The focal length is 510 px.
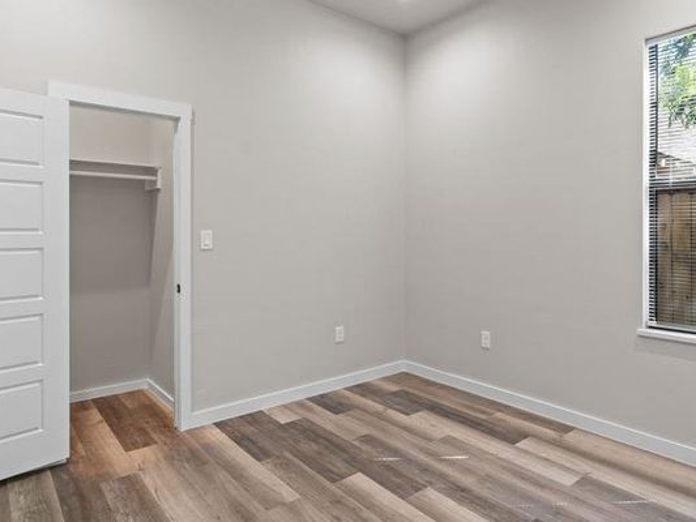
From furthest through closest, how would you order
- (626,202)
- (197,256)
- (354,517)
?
(197,256), (626,202), (354,517)

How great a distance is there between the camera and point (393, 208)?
460 centimetres

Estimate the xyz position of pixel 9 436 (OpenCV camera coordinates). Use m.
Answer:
(-1.73, 0.89, 2.90)

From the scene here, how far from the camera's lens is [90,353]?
4.29 m

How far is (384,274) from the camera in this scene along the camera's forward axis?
4583 millimetres

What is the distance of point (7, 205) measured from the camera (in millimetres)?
2803

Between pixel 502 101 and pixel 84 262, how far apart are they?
138 inches

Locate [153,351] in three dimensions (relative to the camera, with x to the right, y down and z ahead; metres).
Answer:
(-1.58, 0.73, 4.46)

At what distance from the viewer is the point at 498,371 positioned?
387cm

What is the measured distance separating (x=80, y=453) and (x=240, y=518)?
1.31 metres

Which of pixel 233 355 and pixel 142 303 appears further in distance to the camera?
pixel 142 303

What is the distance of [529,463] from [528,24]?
2956 mm

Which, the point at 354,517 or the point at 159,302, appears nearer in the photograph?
the point at 354,517

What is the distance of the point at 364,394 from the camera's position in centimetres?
414

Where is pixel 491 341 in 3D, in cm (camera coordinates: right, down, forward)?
(114, 62, 391)

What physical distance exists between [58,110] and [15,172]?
0.41 m

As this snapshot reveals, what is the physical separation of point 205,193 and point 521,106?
235cm

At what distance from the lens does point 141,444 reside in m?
3.36

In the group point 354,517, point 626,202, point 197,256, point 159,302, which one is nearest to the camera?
point 354,517

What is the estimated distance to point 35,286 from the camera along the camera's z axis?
293cm

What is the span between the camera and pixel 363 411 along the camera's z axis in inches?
148

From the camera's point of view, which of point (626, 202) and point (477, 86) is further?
point (477, 86)

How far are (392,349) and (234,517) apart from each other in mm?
2384
